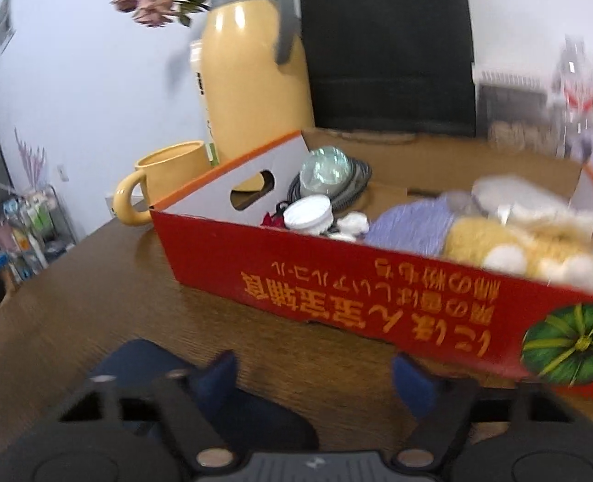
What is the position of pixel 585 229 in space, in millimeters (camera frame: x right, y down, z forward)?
(151, -11, 132)

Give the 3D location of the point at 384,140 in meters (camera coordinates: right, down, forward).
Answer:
(0.093, -0.110, 0.349)

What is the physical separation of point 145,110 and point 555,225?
3.211ft

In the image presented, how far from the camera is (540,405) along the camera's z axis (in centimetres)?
6.5

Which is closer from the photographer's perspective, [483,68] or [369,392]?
[369,392]

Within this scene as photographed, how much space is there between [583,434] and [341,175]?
29.5cm

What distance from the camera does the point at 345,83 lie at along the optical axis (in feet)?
1.54

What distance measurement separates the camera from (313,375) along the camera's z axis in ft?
0.58

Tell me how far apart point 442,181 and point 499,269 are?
228 mm

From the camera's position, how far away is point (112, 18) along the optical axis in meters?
0.74

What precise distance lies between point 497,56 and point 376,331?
19.71 inches

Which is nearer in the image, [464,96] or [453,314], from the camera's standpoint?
[453,314]

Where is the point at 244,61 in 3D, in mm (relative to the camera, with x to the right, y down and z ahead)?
(-63, -209, 356)

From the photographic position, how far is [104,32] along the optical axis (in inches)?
30.69

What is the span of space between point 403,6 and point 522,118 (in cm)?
21.7

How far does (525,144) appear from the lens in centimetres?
35.7

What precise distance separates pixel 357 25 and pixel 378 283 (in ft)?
1.39

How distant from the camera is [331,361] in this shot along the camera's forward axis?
0.18 metres

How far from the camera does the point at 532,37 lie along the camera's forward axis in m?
0.36

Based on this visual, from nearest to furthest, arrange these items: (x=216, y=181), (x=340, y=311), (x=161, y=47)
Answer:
1. (x=340, y=311)
2. (x=216, y=181)
3. (x=161, y=47)

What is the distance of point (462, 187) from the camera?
32.7 centimetres

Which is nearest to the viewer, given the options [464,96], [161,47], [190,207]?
[190,207]
